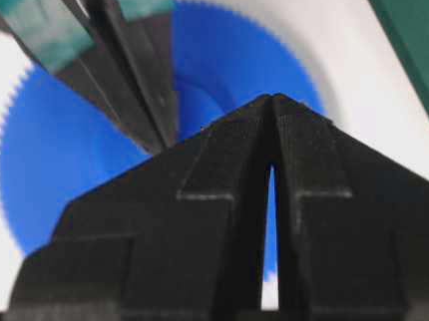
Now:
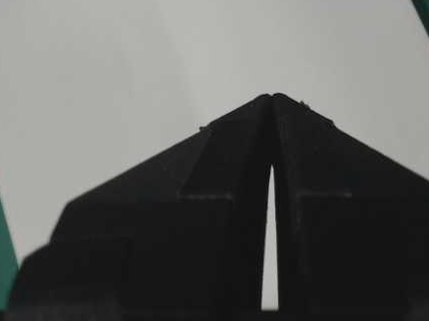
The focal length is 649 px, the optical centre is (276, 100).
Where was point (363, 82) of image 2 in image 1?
[319, 75]
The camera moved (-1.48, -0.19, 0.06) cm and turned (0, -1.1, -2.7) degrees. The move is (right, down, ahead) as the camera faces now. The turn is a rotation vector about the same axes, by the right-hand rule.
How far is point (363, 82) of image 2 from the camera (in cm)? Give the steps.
Match in image 1: (319, 75)
Lens distortion: small
With the camera's turn undone = (319, 75) rotated by (0, 1.1, 2.7) degrees = (333, 77)
Parallax in x = 333 − 363 = -30 px
Pixels from centre = 333 − 276 = 57 px
Depth = (focal length × move right − pixels from centre × move ahead) ÷ parallax = (649 × (-1.48) − 57 × 0.06) ÷ (-30) = (-960.52 − 3.42) ÷ (-30) = -963.94 ÷ (-30) = 32.1 cm
